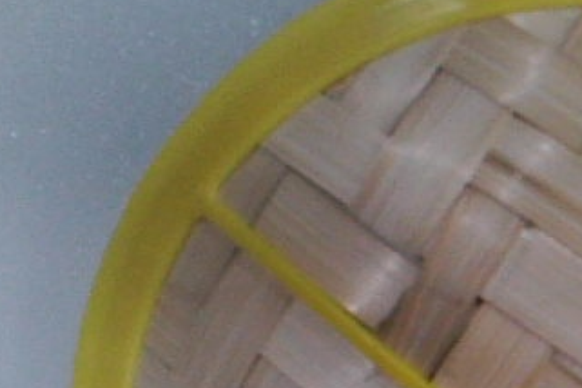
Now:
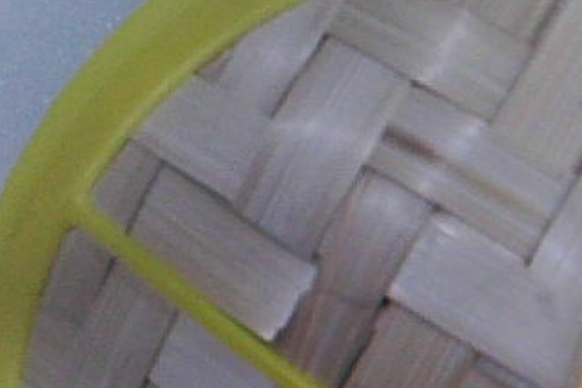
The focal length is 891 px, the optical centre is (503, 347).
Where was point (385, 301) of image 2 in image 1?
[478, 301]
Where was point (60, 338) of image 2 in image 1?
[184, 314]
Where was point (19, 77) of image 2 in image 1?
[151, 80]
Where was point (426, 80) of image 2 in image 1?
[527, 114]
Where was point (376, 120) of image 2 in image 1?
[480, 145]
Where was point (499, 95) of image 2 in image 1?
out of view
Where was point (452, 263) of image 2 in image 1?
[539, 271]
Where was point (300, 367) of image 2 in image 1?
[399, 352]
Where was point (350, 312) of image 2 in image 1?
[447, 308]
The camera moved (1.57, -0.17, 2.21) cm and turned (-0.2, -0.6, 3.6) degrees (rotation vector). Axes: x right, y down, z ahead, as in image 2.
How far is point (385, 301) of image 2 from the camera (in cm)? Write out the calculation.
In image 1: (478, 301)
Lens distortion: small
With the camera's turn undone = (478, 301) rotated by (0.2, 0.6, -3.6) degrees = (484, 299)
Parallax in x = 484 - 385 = 99 px
Pixels from centre = 484 - 503 = -19 px
Depth = (focal length · move right - pixels from centre · move ahead) / parallax = (891 · 1.57 - (-19) · 2.21) / 99 = (1398.87 - (-41.99)) / 99 = 1440.86 / 99 = 14.6 cm
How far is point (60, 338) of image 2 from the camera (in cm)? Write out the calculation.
In image 1: (184, 314)
Lens distortion: small
With the camera's turn undone = (184, 314) rotated by (0.2, 0.6, -3.6) degrees = (193, 331)
Parallax in x = 193 - 60 = 133 px
Pixels from centre = 193 - 503 = -310 px
Depth = (focal length · move right - pixels from centre · move ahead) / parallax = (891 · 1.57 - (-310) · 2.21) / 133 = (1398.87 - (-685.1)) / 133 = 2083.97 / 133 = 15.7 cm
